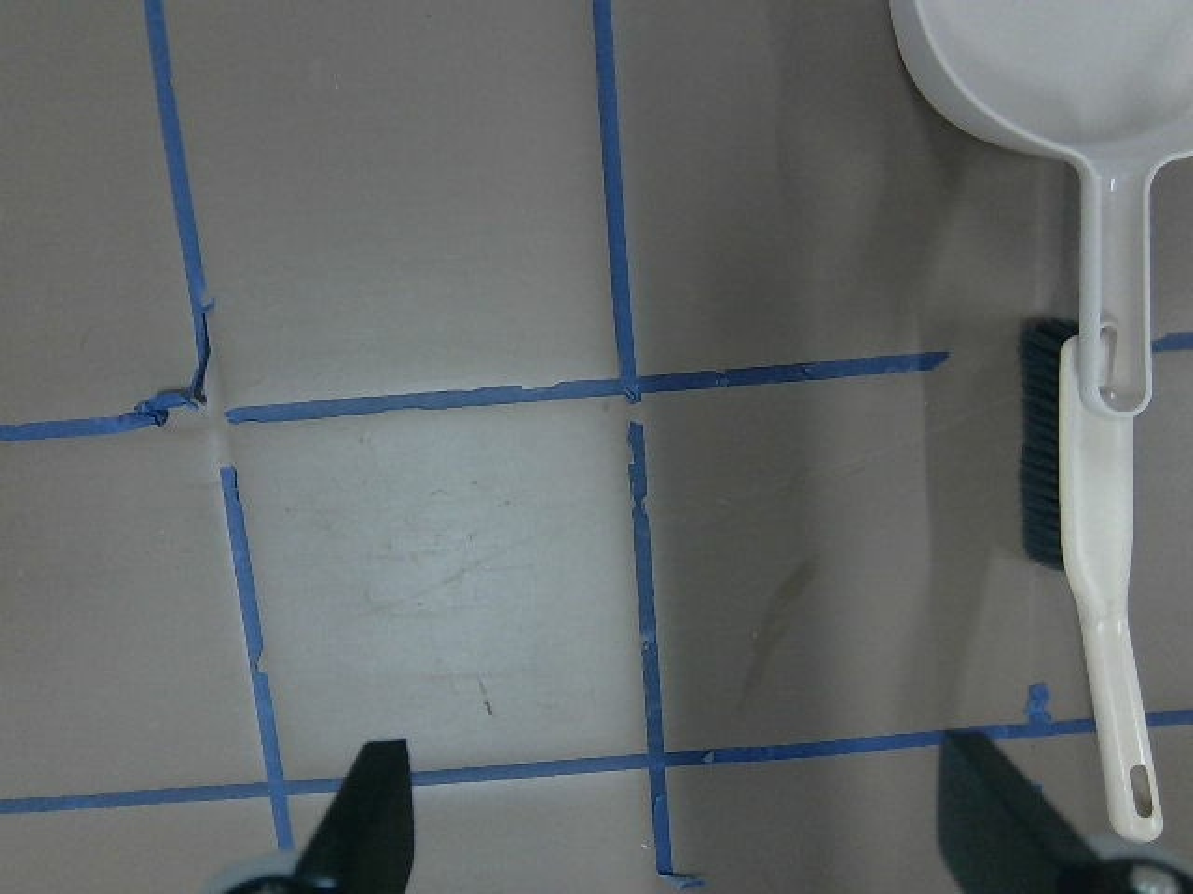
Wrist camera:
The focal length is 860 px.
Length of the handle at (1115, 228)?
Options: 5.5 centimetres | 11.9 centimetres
11.9 centimetres
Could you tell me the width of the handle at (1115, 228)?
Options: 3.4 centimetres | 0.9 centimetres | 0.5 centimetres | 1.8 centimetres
3.4 centimetres
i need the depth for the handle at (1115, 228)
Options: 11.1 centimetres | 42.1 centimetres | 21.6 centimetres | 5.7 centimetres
42.1 centimetres
